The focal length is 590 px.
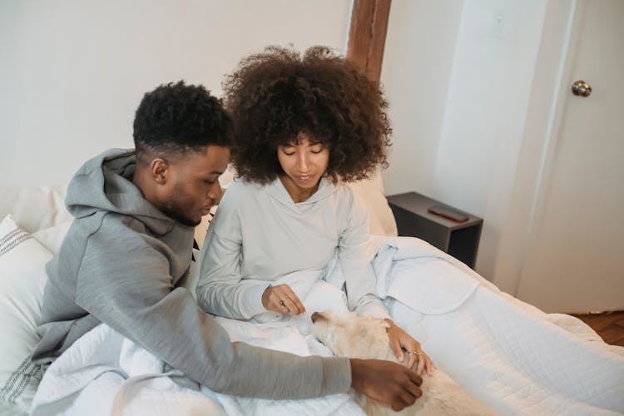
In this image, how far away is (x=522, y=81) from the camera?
258 cm

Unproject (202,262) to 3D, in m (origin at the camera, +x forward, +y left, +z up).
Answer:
(1.54, 0.28, -0.14)

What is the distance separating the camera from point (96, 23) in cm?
175

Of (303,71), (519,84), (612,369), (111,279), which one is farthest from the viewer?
(519,84)

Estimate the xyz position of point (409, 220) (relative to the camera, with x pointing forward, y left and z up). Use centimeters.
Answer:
(268, -44, -6)

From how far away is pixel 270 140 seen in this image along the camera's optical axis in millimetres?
1596

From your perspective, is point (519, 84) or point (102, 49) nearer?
point (102, 49)

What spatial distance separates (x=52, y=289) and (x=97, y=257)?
9.0 inches

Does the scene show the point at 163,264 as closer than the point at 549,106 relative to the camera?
Yes

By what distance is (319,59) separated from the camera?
1647 millimetres

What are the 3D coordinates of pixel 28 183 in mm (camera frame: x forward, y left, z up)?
(1776, 848, 73)

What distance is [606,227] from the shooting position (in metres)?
2.92

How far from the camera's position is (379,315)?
1602 millimetres

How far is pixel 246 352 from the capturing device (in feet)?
3.82

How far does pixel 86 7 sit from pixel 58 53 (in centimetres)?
16

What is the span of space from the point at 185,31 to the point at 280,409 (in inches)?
50.9

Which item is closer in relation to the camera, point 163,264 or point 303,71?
point 163,264

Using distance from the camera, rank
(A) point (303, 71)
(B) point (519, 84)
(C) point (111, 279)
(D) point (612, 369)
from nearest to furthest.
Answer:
(C) point (111, 279)
(D) point (612, 369)
(A) point (303, 71)
(B) point (519, 84)

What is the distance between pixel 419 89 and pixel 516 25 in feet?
1.63

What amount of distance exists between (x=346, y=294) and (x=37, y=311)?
81 centimetres

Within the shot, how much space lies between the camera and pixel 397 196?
289cm

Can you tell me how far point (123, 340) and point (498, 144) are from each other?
2038 millimetres

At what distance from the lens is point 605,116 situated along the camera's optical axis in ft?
8.99
